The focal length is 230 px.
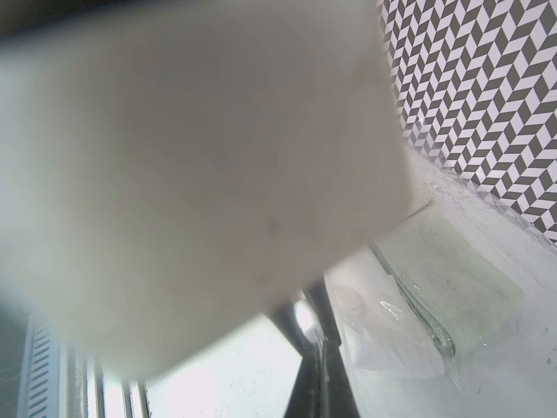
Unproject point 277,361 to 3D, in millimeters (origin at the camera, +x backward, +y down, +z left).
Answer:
(-325, 200, 0)

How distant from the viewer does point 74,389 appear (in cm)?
32.2

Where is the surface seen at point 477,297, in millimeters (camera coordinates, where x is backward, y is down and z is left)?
(-365, 139, -336)

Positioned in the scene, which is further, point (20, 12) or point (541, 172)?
point (541, 172)

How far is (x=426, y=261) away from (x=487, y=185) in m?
0.239

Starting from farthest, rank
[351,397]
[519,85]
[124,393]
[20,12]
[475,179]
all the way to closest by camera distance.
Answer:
[475,179]
[519,85]
[124,393]
[351,397]
[20,12]

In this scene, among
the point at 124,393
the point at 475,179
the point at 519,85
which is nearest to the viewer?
the point at 124,393

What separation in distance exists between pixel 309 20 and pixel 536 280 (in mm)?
594

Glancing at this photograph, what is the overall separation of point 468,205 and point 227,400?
572 millimetres

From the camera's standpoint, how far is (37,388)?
0.326m

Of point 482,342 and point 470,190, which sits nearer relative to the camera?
point 482,342

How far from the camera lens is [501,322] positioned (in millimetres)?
341

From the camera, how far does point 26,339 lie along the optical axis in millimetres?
364

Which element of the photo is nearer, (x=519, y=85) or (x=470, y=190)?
(x=519, y=85)

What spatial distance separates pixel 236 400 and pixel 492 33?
2.198ft

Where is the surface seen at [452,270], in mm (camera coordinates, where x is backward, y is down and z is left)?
(-395, 102, -314)

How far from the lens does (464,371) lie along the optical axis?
0.304 m

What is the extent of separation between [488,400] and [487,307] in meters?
0.130

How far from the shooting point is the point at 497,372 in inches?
11.91

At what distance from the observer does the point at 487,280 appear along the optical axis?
1.260ft

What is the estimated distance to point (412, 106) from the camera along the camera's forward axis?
0.562 meters

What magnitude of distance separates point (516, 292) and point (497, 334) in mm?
98

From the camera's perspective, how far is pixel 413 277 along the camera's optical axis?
0.387m
